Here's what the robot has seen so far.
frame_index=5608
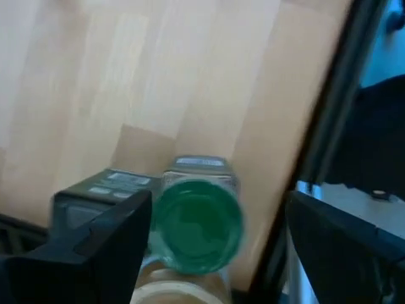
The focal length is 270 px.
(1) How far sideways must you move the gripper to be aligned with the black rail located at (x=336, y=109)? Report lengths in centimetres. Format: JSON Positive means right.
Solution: {"right_cm": 10.9}
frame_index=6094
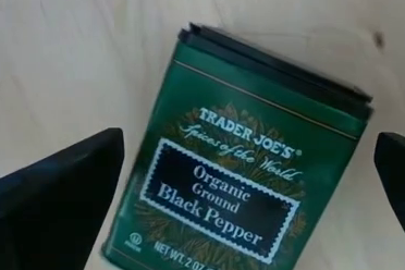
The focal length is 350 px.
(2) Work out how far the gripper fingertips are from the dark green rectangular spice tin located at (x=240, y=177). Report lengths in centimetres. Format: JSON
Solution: {"estimate_cm": 1.5}
